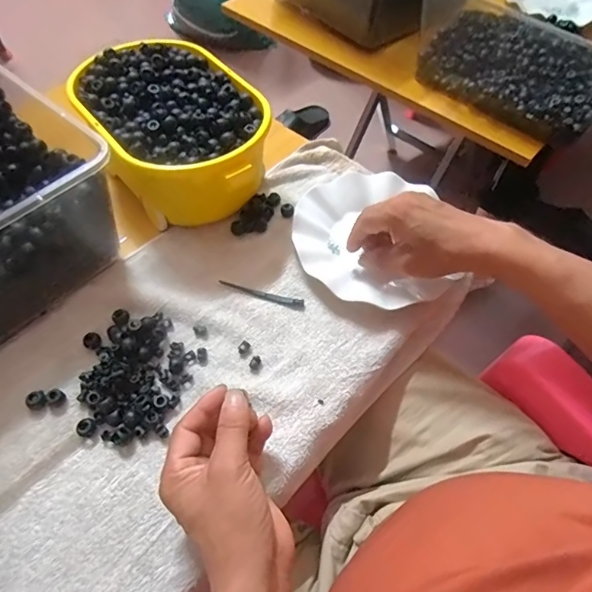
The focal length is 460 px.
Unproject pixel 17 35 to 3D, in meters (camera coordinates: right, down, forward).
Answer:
(-1.007, -0.941, 1.657)

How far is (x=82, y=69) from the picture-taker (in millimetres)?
503

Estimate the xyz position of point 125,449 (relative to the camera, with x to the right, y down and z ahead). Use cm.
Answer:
(-14.4, 12.9, 38.6)

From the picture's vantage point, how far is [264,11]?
81.0 centimetres

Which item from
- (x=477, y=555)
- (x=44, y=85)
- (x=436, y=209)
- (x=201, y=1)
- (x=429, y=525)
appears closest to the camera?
(x=477, y=555)

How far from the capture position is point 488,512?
310 mm

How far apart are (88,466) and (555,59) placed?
32.03 inches

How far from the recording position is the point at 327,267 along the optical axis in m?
0.489

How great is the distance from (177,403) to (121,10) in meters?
2.090

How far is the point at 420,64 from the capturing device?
703 mm

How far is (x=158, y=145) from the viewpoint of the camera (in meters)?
0.449

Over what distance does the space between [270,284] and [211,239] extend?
0.291 ft

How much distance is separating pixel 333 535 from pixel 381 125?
114.0 cm

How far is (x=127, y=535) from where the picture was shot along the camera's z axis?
1.150 ft

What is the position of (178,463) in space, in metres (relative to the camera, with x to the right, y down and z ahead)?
(-0.083, 0.118, 0.323)

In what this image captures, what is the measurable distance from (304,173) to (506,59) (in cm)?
39.4

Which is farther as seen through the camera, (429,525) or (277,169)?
(277,169)

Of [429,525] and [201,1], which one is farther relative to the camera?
[201,1]

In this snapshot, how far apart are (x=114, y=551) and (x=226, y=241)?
0.312 metres

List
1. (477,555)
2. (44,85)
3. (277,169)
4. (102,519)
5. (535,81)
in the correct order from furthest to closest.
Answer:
(44,85), (535,81), (277,169), (102,519), (477,555)

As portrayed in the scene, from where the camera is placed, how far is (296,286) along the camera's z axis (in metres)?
0.481

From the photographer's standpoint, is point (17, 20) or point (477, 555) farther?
point (17, 20)

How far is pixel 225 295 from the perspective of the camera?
1.530 feet
